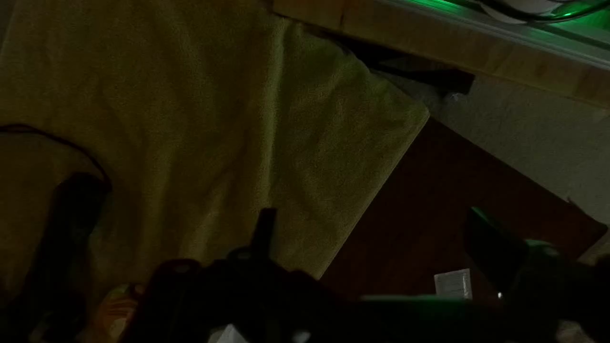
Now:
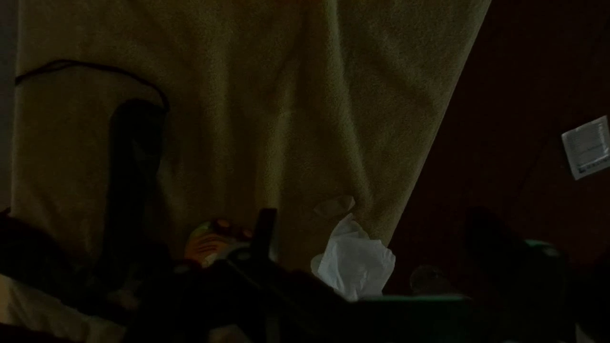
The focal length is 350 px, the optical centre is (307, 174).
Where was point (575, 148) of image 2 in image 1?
[443, 287]
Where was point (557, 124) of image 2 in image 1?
[432, 266]
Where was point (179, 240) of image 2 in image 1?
[97, 295]
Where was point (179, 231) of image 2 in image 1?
[99, 288]
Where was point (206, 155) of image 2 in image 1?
[137, 231]
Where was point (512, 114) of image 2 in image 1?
[399, 251]
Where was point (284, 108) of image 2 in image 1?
[213, 208]
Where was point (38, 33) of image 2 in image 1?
[6, 98]
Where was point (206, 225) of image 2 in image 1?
[123, 288]
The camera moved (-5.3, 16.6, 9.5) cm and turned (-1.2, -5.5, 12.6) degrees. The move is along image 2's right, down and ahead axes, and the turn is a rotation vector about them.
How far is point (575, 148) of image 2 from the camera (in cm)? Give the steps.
Same point in image 1: (443, 287)
Lens distortion: small
Without the rotation = (443, 287) rotated by (1.2, 5.5, -12.6) degrees = (504, 247)
Disparity in y = 247 - 148 = 99 px
Pixels from centre = 247 - 174 = 73 px
Depth = (focal length · move down - pixels from centre · move ahead) / disparity = (350 · 16.6 - 73 · 9.5) / 99 = (5810 - 693.5) / 99 = 5116.5 / 99 = 51.7 cm
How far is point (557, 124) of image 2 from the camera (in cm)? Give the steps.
Same point in image 1: (432, 266)
Lens distortion: small
Without the rotation = (432, 266) rotated by (1.2, 5.5, -12.6) degrees = (488, 228)
Disparity in y = 228 - 124 = 104 px
Pixels from centre = 228 - 174 = 54 px
Depth = (focal length · move down - pixels from centre · move ahead) / disparity = (350 · 16.6 - 54 · 9.5) / 104 = (5810 - 513) / 104 = 5297 / 104 = 50.9 cm
